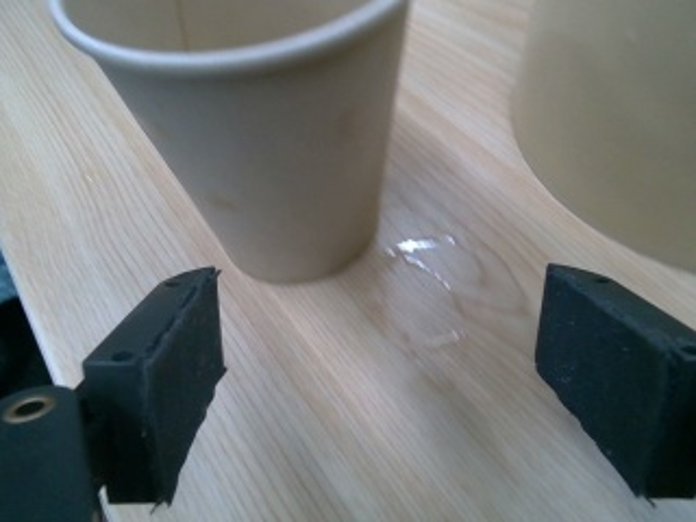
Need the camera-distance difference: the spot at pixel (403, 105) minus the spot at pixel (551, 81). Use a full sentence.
The distance from the camera to the spot at pixel (403, 105) exceeds that to the spot at pixel (551, 81) by 4.6 cm.
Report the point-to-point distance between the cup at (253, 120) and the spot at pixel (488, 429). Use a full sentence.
Taking depth into account, the cup at (253, 120) and the spot at pixel (488, 429) are 9.2 cm apart.
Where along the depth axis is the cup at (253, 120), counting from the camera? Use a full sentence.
From where the picture was taken, the cup at (253, 120) is about 8.6 cm away.
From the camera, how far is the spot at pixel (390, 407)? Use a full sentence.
The estimated depth of the spot at pixel (390, 407) from the camera is 12.3 cm.
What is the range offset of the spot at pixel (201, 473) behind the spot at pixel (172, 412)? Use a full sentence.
Compared with the spot at pixel (172, 412), the spot at pixel (201, 473) is farther from the lens by 4.7 cm.
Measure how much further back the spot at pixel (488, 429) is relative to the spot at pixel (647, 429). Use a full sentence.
The distance from the camera to the spot at pixel (488, 429) exceeds that to the spot at pixel (647, 429) by 5.1 cm.
